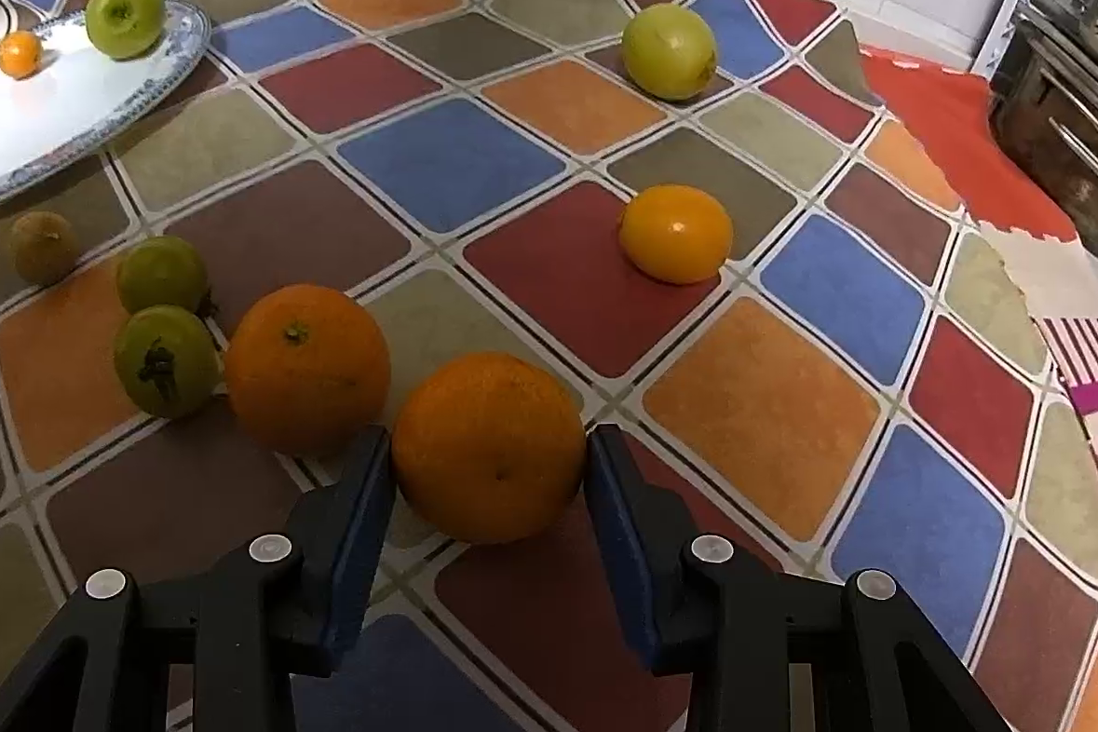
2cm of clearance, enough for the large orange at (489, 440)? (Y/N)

N

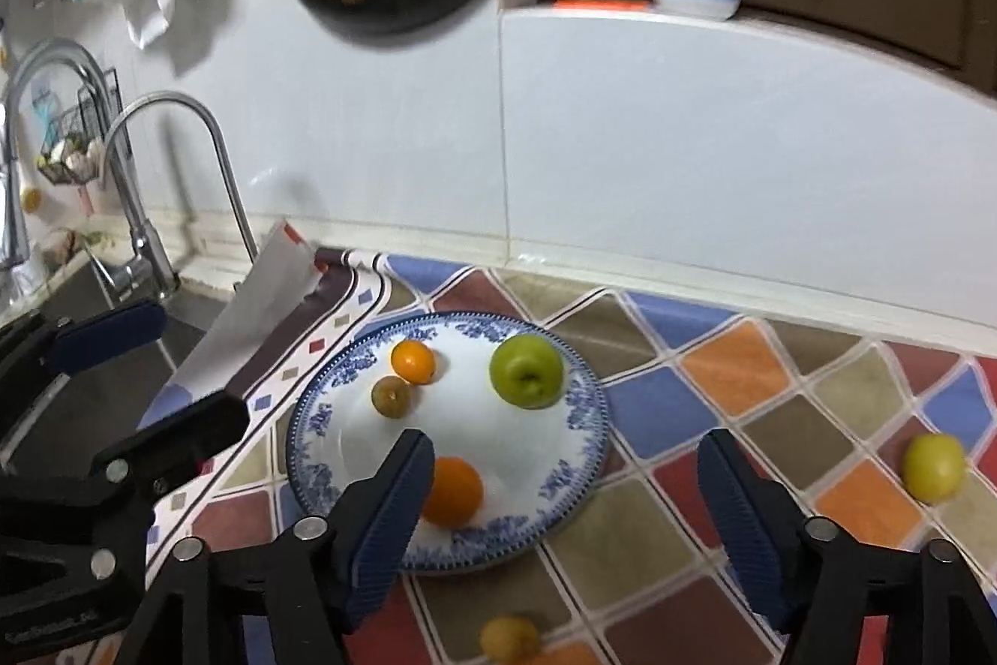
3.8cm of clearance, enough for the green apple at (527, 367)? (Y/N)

N

